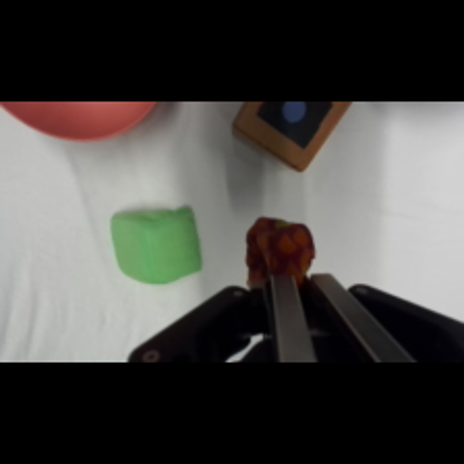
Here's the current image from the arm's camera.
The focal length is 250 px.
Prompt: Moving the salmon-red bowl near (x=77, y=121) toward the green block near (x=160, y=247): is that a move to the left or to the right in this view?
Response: right

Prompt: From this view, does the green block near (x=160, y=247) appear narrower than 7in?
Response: yes

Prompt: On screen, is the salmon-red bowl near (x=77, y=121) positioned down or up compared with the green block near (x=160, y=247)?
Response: up

